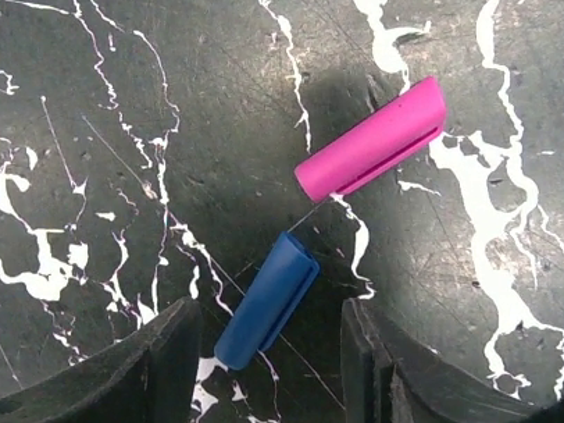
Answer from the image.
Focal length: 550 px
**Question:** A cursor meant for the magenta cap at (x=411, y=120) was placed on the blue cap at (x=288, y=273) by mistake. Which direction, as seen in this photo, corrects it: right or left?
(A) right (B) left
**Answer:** A

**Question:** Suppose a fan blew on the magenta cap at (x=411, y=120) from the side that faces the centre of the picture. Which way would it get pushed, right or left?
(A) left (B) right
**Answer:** B

